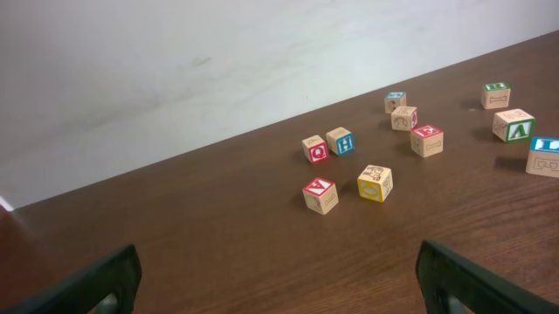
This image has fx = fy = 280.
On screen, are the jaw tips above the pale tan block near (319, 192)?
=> Nope
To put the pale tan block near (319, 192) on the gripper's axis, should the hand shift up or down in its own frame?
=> down
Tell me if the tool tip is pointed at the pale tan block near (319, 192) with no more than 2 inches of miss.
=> Nope
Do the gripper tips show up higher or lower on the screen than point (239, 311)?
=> Higher
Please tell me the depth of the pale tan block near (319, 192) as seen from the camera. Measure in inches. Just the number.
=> 13
